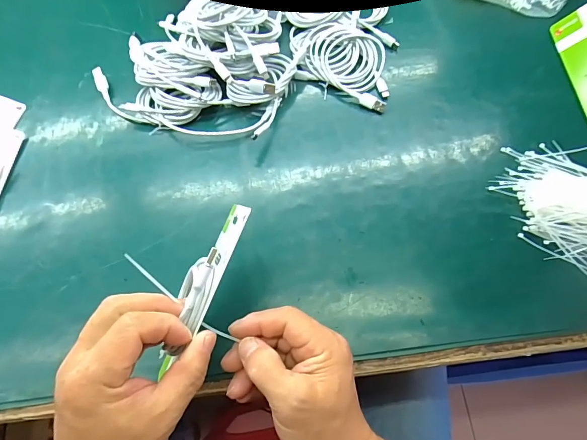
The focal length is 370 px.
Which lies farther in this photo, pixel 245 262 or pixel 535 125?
pixel 535 125

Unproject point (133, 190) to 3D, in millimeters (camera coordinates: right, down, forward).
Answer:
(-189, -35, 434)

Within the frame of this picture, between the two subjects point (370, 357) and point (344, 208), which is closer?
point (370, 357)

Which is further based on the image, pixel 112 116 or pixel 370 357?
pixel 112 116

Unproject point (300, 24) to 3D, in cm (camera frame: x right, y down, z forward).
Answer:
(0.9, -27.1, 51.0)

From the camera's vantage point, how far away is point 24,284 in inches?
15.51

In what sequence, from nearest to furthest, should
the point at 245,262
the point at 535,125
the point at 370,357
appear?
the point at 370,357, the point at 245,262, the point at 535,125

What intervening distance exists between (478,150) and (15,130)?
1.885 ft

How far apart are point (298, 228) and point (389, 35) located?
301 millimetres

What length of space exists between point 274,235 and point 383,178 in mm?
142

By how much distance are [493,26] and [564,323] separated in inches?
15.50

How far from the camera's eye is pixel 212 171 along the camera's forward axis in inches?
17.27

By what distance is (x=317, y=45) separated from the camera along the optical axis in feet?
1.553

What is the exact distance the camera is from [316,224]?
0.408 m

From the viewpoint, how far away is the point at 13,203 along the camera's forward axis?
0.430 metres

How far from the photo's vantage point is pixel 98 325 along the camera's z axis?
9.35 inches

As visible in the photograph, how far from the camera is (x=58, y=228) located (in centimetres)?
41.6

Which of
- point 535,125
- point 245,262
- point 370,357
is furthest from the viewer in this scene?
point 535,125

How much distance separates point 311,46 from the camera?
473mm

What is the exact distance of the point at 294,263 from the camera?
393mm

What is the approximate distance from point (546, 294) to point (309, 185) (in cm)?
26.8

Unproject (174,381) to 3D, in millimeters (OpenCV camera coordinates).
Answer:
(-79, 108, 246)

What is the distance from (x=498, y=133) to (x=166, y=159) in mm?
402
